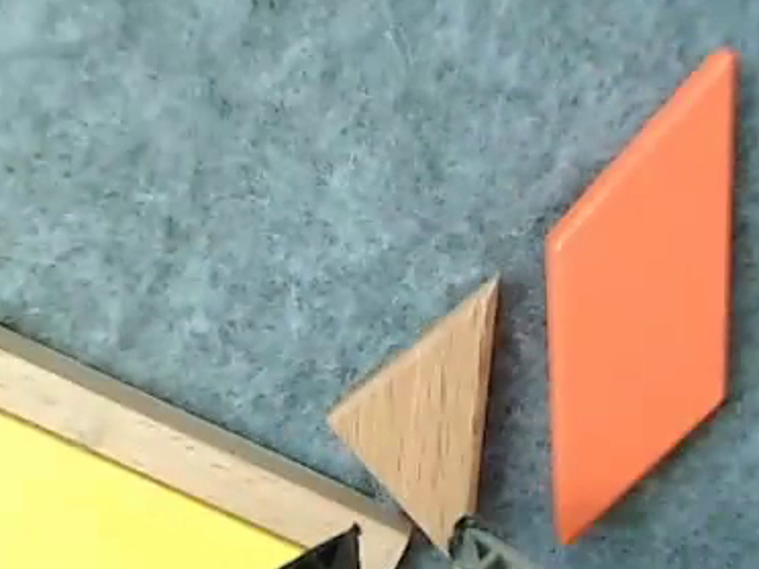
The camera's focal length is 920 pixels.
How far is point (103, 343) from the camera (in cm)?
14.7
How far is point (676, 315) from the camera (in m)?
0.131
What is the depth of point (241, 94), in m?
0.133
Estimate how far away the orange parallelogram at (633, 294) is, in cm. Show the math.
Actual size ≈ 2.6 cm
Endpoints: (548, 293), (732, 297)
Size in pixels = √((732 − 548)² + (297 − 293)²) = 184 px
Depth = focal length × actual size / size in pixels = 920 × 2.6 / 184 = 13.0 cm
